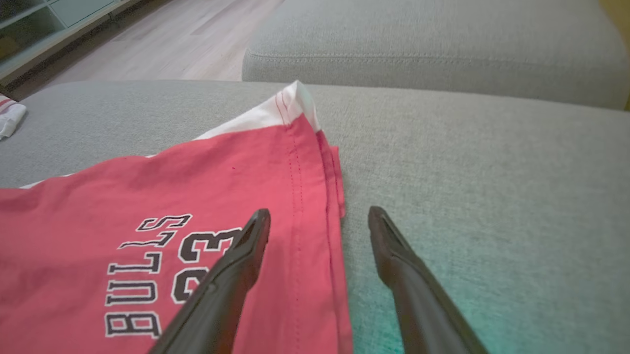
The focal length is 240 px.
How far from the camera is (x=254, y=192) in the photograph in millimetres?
132

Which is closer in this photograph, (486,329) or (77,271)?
(486,329)

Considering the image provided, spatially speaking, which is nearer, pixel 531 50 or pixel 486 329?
pixel 486 329

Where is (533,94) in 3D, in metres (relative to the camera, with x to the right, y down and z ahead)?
(0.269, -0.126, 0.288)

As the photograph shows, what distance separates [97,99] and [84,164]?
16.8 centimetres

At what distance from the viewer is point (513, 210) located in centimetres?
12.0

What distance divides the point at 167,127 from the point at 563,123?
12.32 inches

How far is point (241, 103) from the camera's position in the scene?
23.6 centimetres

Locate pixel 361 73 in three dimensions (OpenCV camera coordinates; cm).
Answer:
(6.4, -17.4, 34.1)

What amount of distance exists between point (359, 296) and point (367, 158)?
8.7cm

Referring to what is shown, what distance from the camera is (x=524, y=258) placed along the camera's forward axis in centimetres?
10.5

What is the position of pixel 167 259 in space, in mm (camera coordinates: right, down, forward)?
(-70, 30, 114)

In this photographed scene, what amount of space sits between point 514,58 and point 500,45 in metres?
0.024

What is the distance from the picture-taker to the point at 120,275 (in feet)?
0.366

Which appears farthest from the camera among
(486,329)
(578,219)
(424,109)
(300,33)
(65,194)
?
(300,33)

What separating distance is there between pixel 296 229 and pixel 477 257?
0.083m

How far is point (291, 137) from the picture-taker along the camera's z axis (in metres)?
0.135

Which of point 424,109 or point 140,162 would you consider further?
point 424,109

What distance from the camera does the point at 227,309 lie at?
6.7 cm

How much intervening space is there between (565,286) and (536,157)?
0.080 meters

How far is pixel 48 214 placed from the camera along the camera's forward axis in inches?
5.31

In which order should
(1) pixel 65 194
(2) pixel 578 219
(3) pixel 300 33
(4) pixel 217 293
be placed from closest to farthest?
(4) pixel 217 293 < (2) pixel 578 219 < (1) pixel 65 194 < (3) pixel 300 33

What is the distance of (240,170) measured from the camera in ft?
0.458
